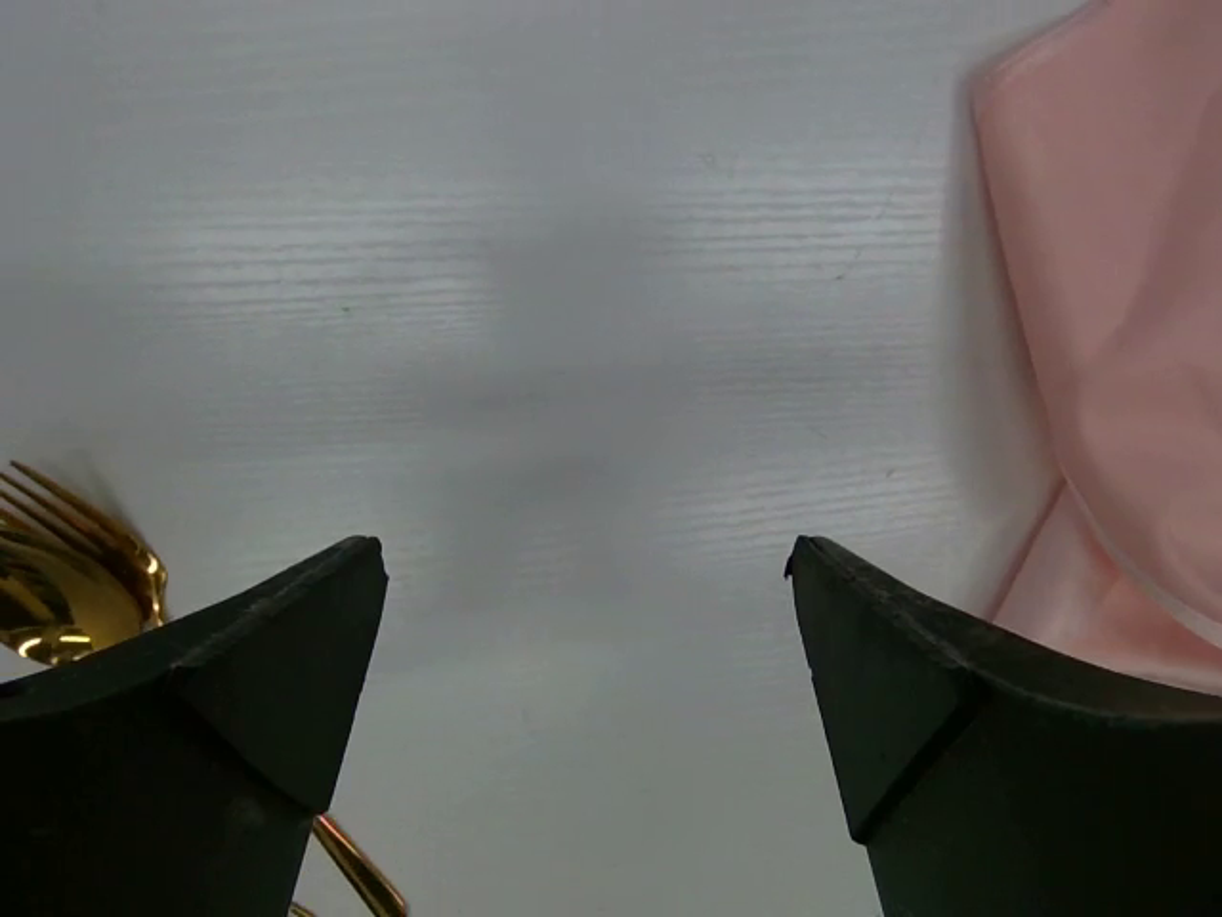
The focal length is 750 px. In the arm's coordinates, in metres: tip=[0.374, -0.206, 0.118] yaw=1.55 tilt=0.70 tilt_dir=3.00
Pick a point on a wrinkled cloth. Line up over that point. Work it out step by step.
Wrinkled cloth: pixel (1096, 119)
Going straight down, the gripper lands at: (566, 458)
Gap right in the image ≈ 0.175 m
Gap up in the image ≈ 0.110 m
Image right, in the arm's axes = (cos(yaw), sin(yaw)) = (cos(1.55), sin(1.55)) = (0.021, 1.000)
Image up, in the arm's axes = (-sin(yaw), cos(yaw)) = (-1.000, 0.021)
Move = gap right × image right + gap up × image up = 0.175 × (0.021, 1.000) + 0.110 × (-1.000, 0.021) = (-0.106, 0.177) m
Goal = tip + move = (0.374, -0.206) + (-0.106, 0.177) = (0.268, -0.029) m
Length of the move = √((-0.106)² + 0.177²) = 0.206 m
Lined up before moving (within 0.02 m)? 0.206 ≥ 0.02, so no
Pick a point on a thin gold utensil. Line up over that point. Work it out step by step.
Thin gold utensil: pixel (48, 507)
Going straight down, the gripper lands at: (566, 458)
Gap right in the image ≈ -0.164 m
Gap up in the image ≈ -0.010 m
Image right, in the arm's axes = (cos(yaw), sin(yaw)) = (cos(1.55), sin(1.55)) = (0.021, 1.000)
Image up, in the arm's axes = (-sin(yaw), cos(yaw)) = (-1.000, 0.021)
Move = gap right × image right + gap up × image up = -0.164 × (0.021, 1.000) + (-0.010) × (-1.000, 0.021) = (0.007, -0.164) m
Goal = tip + move = (0.374, -0.206) + (0.007, -0.164) = (0.381, -0.370) m
Length of the move = √(0.007² + (-0.164)²) = 0.164 m
Lined up before moving (within 0.02 m)? 0.164 ≥ 0.02, so no
